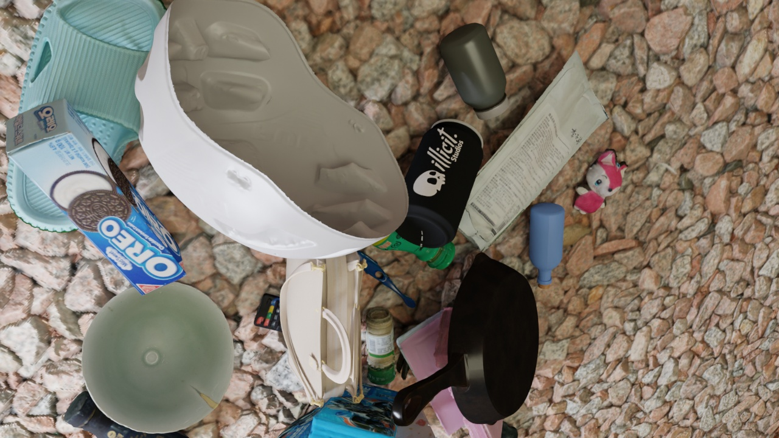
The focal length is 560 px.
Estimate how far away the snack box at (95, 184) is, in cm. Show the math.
Opposite edges: (24, 111), (161, 286)
True size ~ 22.1 cm
Size in the image = sqrt((161 - 24)**2 + (286 - 111)**2) = 222 px
Distance from the camera = focal length * true size / size in the image = 560 * 22.1 / 222 = 55.7 cm
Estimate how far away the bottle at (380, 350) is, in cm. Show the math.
Opposite edges: (378, 306), (381, 385)
True size ~ 11.2 cm
Size in the image = sqrt((381 - 378)**2 + (385 - 306)**2) = 79 px
Distance from the camera = focal length * true size / size in the image = 560 * 11.2 / 79 = 79.4 cm
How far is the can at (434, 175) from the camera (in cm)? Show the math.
Opposite edges: (461, 121), (416, 245)
True size ~ 15.9 cm
Size in the image = sqrt((461 - 416)**2 + (245 - 121)**2) = 132 px
Distance from the camera = focal length * true size / size in the image = 560 * 15.9 / 132 = 67.5 cm
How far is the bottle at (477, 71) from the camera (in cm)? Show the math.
Opposite edges: (457, 27), (496, 116)
True size ~ 11.8 cm
Size in the image = sqrt((496 - 457)**2 + (116 - 27)**2) = 97 px
Distance from the camera = focal length * true size / size in the image = 560 * 11.8 / 97 = 68.1 cm
